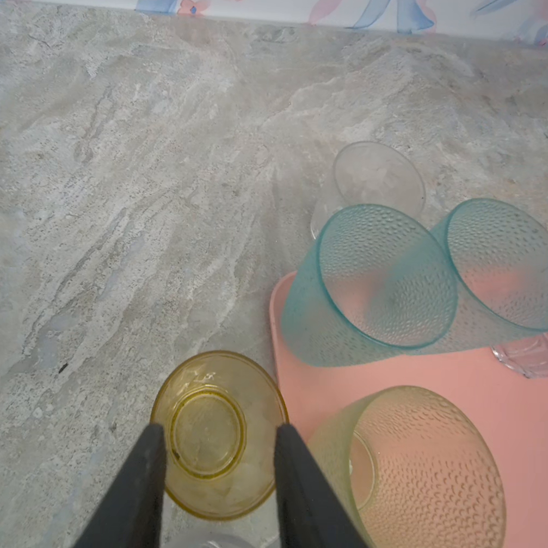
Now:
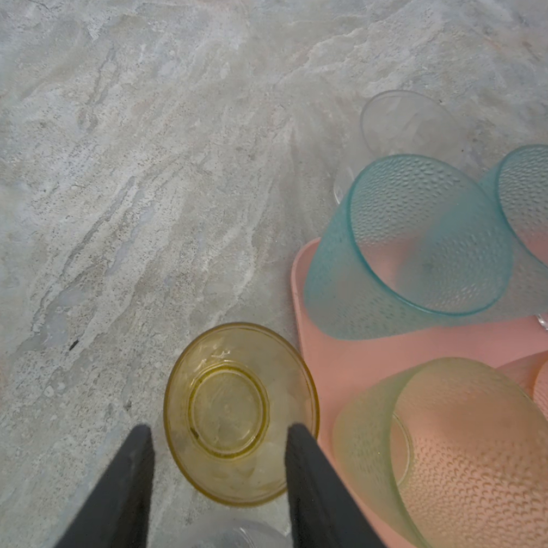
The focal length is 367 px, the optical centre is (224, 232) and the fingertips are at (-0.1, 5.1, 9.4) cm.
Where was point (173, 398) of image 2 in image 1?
[157, 420]
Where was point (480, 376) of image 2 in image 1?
[431, 402]
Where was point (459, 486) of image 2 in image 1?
[416, 505]
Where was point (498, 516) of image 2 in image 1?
[446, 530]
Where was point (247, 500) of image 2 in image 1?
[224, 515]
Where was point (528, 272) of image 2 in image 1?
[472, 311]
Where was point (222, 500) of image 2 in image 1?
[202, 515]
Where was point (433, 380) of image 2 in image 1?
[392, 405]
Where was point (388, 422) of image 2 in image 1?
[348, 445]
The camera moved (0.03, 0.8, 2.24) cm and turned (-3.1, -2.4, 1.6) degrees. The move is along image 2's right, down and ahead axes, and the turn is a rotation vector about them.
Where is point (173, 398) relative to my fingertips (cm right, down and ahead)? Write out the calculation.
In image 1: (157, 420)
Lens distortion: small
With the camera's turn undone = (157, 420) rotated by (3.1, 2.4, -1.6) degrees = (179, 396)
Shift in x = 179 - 173 = 6 px, too small to triangulate
Depth by eye ≈ 17.1 cm
Right of the camera ≈ -2.3 cm
Down from the camera ≈ 7.2 cm
Offset = (right, down, depth) - fingertips = (-2.3, 7.2, 17.1) - (-0.1, 5.1, 9.4) = (-2.2, 2.1, 7.7) cm
Between the fingers? no
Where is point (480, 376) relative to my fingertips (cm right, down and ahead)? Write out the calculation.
In image 1: (431, 402)
Lens distortion: small
With the camera's turn undone = (431, 402) rotated by (3.1, 2.4, -1.6) degrees = (451, 376)
Shift in x = 451 - 480 = -29 px
Pixels from centre = 451 - 224 = 227 px
Depth = (focal length * move right - pixels from centre * move ahead) / shift = (367 * 0.03 - 227 * 2.24) / (-29) = (11.01 - 508.48) / (-29) = -497.47 / (-29) = 17.2 cm
Right of the camera ≈ 12.1 cm
Down from the camera ≈ 6.3 cm
Offset = (right, down, depth) - fingertips = (12.1, 6.3, 17.2) - (-0.1, 5.1, 9.4) = (12.2, 1.2, 7.8) cm
Between the fingers? no
